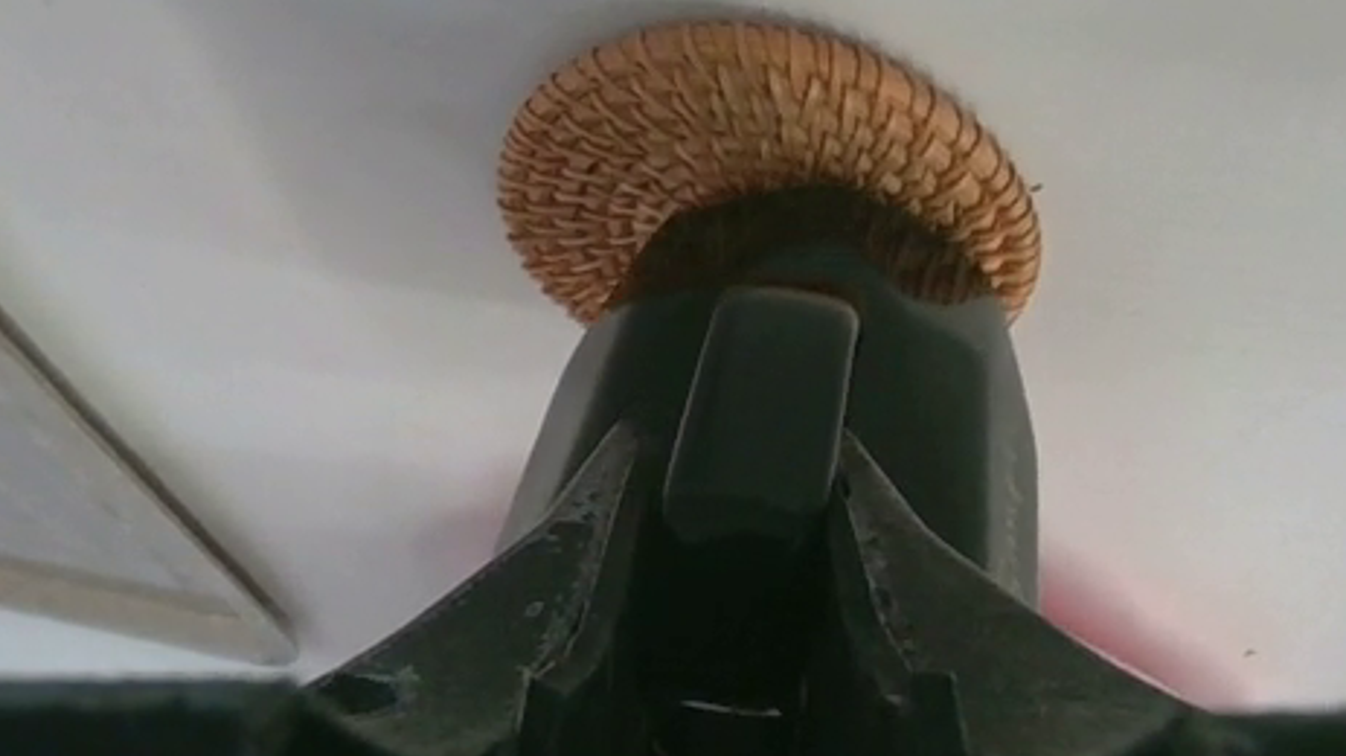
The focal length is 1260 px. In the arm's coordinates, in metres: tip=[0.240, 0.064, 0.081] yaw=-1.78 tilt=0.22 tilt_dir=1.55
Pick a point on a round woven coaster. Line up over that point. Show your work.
Round woven coaster: pixel (707, 111)
Where the gripper would land: (837, 52)
Offset right in the picture ≈ -0.019 m
Offset up in the picture ≈ -0.014 m
Picture right, in the arm's axes = (cos(yaw), sin(yaw)) = (cos(-1.78), sin(-1.78)) = (-0.208, -0.978)
Picture up, in the arm's axes = (-sin(yaw), cos(yaw)) = (0.978, -0.208)
Move = offset right × picture right + offset up × picture up = -0.019 × (-0.208, -0.978) + (-0.014) × (0.978, -0.208) = (-0.010, 0.021) m
Goal = tip + move = (0.240, 0.064) + (-0.010, 0.021) = (0.230, 0.085) m
Distance to move = √((-0.010)² + 0.021²) = 0.023 m
Lined up to begin with (within 0.02 m)? 0.023 ≥ 0.02, so no
